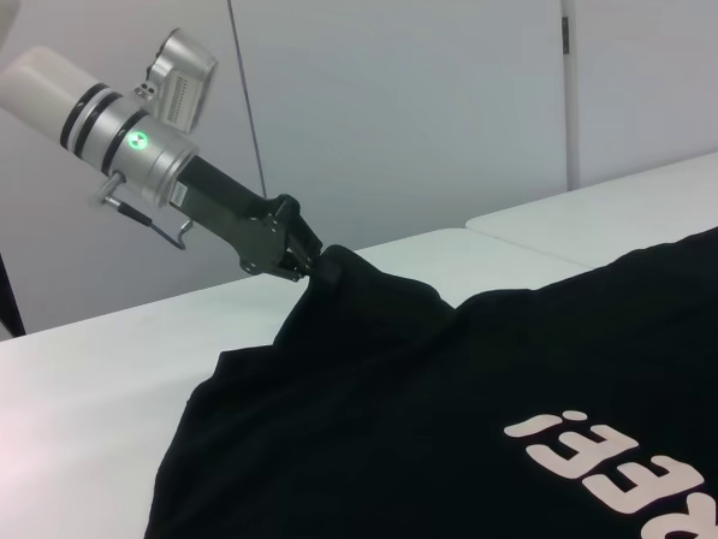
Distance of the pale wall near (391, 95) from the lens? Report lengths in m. 0.838
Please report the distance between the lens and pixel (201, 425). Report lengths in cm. 45.4
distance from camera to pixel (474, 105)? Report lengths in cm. 88.4
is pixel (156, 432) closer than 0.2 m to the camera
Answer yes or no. No.
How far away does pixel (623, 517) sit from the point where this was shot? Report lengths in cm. 33.5
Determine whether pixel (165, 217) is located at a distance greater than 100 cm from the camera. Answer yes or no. No.
